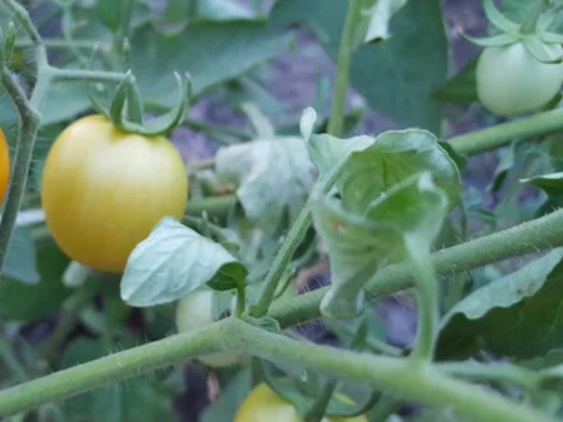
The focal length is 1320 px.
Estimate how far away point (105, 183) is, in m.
0.245
